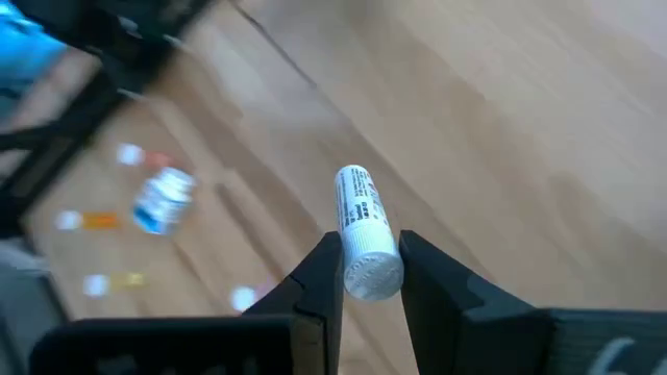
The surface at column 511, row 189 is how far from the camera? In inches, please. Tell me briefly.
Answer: Looks like 8.7 inches.
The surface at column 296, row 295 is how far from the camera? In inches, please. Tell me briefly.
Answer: Looks like 2.6 inches.
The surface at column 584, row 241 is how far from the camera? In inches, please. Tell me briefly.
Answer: Looks like 8.1 inches.
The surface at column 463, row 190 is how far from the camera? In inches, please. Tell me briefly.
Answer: Looks like 9.1 inches.
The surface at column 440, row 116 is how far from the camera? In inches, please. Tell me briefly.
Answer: Looks like 9.4 inches.
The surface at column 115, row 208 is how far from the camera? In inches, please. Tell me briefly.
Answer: Looks like 20.0 inches.
